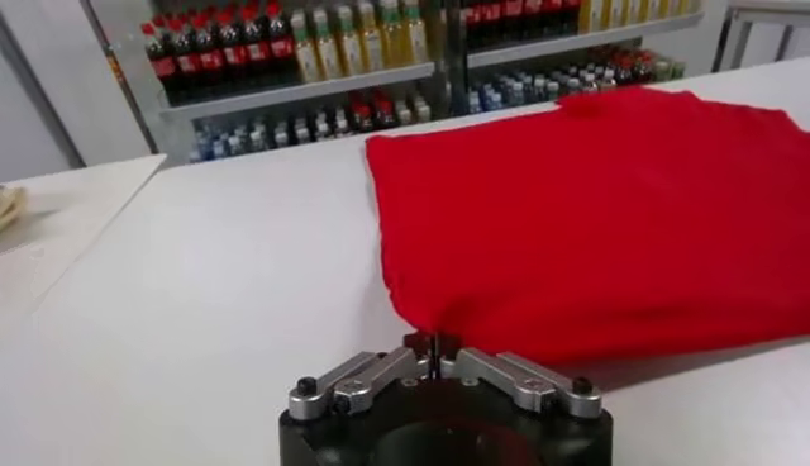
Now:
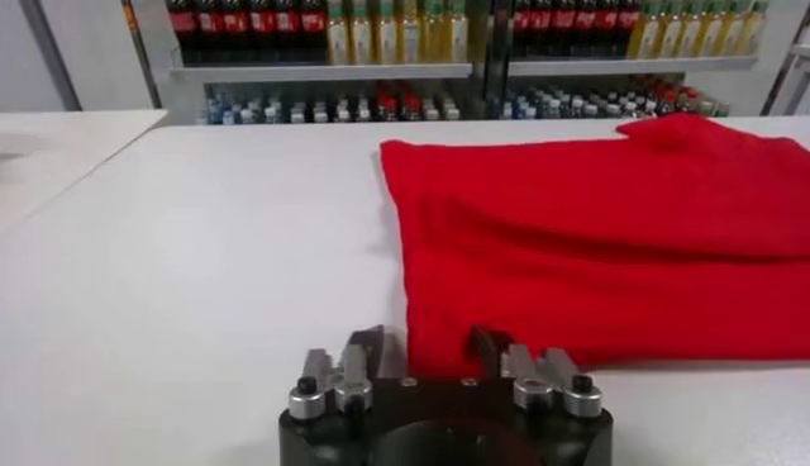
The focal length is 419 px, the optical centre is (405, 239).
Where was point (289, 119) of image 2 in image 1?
[273, 139]
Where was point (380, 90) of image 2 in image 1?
[354, 99]
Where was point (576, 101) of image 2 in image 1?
[538, 81]
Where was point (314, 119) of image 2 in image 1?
[297, 136]
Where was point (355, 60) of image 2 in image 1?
[325, 76]
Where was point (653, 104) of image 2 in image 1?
[612, 72]
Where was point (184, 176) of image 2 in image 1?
[188, 208]
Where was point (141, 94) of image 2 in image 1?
[136, 139]
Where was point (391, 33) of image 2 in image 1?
[355, 46]
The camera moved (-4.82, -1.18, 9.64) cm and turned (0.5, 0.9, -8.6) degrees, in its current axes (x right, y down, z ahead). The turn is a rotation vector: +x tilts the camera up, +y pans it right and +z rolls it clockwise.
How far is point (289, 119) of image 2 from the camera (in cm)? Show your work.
Match in image 1: (273, 139)
Lens distortion: small
Without the rotation = (273, 139) rotated by (-0.5, -0.9, 8.6) degrees = (282, 123)
Shift in x = 282 - 289 = -7 px, too small to triangulate
Estimated depth ~ 134.0 cm
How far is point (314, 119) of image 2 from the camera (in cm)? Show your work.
Match in image 1: (297, 136)
Lens distortion: small
Without the rotation = (297, 136) rotated by (-0.5, -0.9, 8.6) degrees = (307, 124)
Shift in x = 307 - 314 = -7 px, too small to triangulate
Estimated depth ~ 134.3 cm
